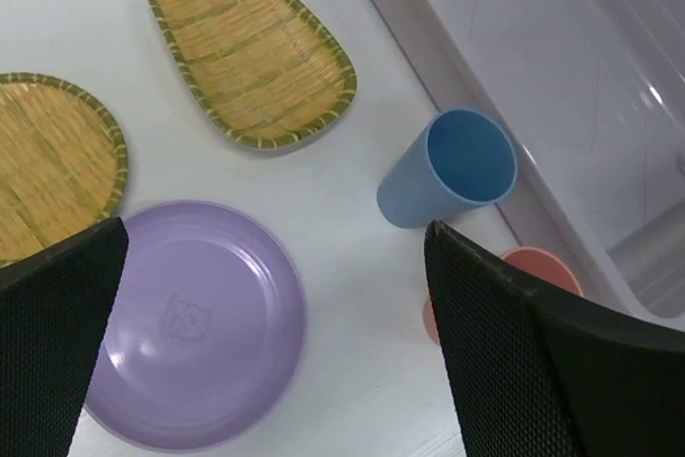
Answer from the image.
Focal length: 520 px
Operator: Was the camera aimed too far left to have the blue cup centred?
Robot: yes
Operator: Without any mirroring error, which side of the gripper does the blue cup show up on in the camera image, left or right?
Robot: right
